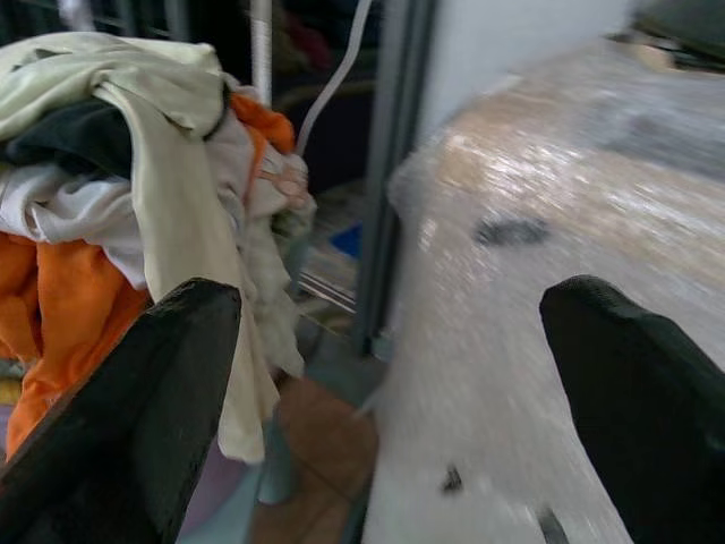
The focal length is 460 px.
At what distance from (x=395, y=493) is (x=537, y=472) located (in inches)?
9.54

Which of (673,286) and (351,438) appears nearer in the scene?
(673,286)

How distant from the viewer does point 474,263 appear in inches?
14.03

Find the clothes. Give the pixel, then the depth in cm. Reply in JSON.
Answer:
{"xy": [135, 170], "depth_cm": 31.2}

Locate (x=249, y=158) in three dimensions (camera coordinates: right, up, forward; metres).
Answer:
(-0.101, 0.097, 0.429)

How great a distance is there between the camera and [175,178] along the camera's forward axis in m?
0.33

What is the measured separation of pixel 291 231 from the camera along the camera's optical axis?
512 millimetres

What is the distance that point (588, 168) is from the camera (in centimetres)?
29.7

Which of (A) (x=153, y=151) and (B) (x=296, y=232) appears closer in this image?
(A) (x=153, y=151)

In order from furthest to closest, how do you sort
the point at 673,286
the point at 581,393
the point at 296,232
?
the point at 296,232 > the point at 673,286 > the point at 581,393

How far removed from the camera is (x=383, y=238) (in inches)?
41.33

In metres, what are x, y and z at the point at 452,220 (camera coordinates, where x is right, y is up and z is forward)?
(0.075, 0.033, 0.363)

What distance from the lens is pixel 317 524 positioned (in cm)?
88.0

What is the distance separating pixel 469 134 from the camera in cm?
34.9

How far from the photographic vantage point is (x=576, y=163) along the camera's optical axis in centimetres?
30.2

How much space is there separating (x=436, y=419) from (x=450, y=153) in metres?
0.24

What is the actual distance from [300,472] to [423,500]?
0.51m

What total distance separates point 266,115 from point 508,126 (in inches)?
11.60
